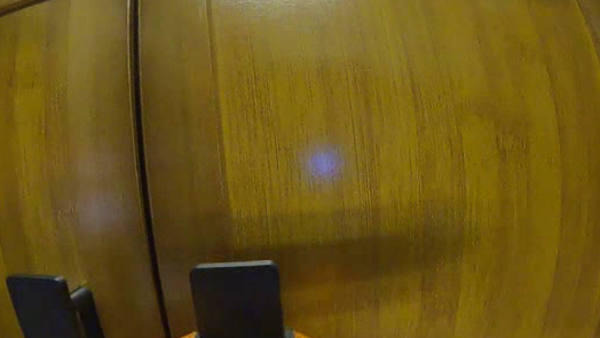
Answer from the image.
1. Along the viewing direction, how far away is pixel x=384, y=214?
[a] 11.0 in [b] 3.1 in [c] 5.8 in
[c]
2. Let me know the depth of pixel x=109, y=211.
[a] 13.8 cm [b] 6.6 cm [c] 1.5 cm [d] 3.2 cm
[a]
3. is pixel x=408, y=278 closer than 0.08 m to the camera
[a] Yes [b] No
[b]
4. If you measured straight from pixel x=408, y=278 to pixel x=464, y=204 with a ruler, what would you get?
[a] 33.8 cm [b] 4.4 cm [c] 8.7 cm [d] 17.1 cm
[b]
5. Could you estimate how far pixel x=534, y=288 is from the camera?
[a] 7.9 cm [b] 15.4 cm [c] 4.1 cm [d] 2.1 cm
[b]
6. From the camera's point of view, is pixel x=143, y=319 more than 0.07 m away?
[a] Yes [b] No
[a]
